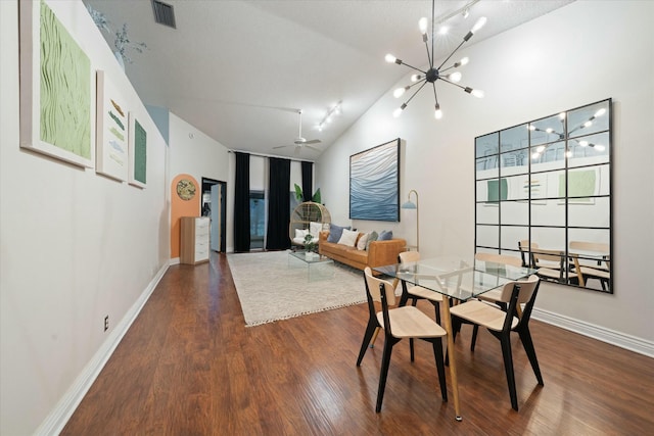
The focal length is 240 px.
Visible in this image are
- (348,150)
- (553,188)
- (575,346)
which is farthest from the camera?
(348,150)

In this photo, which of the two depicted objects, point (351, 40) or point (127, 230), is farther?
point (351, 40)

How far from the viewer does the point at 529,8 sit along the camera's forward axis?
2.64 metres

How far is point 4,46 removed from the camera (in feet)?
3.09

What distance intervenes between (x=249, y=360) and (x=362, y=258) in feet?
9.07

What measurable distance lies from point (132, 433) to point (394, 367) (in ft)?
5.57

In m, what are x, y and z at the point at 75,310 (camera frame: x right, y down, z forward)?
(-1.55, 0.57, 1.46)

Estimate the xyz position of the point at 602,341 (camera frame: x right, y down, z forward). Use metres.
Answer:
(2.61, 1.17, 2.25)

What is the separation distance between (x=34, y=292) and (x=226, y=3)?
3408mm

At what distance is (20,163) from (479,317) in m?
2.73

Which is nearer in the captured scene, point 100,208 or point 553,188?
point 100,208

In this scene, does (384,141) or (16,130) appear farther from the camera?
(384,141)

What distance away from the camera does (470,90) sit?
7.23 feet

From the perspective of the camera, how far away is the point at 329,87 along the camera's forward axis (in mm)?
4527

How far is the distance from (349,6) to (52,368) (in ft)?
13.5

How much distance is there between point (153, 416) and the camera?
1375 mm

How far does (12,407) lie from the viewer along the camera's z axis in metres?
0.98

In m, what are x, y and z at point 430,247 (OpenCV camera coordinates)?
(1.74, 0.50, 3.99)

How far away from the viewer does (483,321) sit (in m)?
1.68

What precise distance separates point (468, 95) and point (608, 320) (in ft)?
9.97

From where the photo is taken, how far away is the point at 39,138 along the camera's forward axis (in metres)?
1.09

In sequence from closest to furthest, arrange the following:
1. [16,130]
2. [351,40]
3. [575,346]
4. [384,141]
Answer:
[16,130], [575,346], [351,40], [384,141]

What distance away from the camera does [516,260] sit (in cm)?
246
